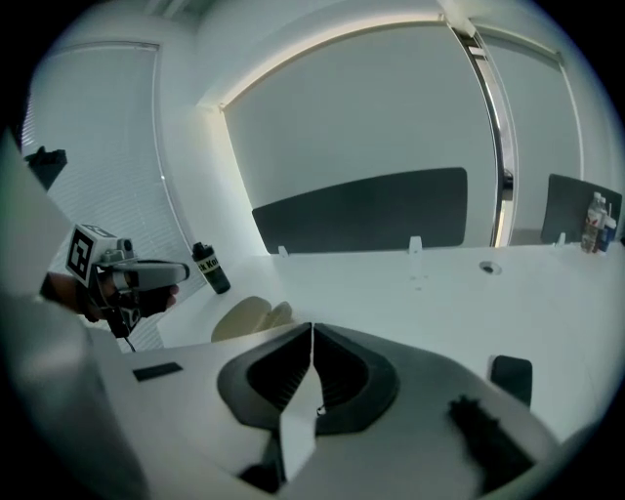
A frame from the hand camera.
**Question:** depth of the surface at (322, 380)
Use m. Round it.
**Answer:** Looks like 0.09 meters.

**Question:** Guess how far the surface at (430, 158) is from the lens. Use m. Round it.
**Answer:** The camera is 0.42 meters from the surface at (430, 158).

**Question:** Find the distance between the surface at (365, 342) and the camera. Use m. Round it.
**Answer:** The camera is 0.08 meters from the surface at (365, 342).

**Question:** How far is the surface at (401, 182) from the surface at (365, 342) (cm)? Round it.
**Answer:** Just about 43 centimeters.

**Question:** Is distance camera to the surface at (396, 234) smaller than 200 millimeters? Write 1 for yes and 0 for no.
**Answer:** 0

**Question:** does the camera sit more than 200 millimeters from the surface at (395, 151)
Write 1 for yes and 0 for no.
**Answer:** 1

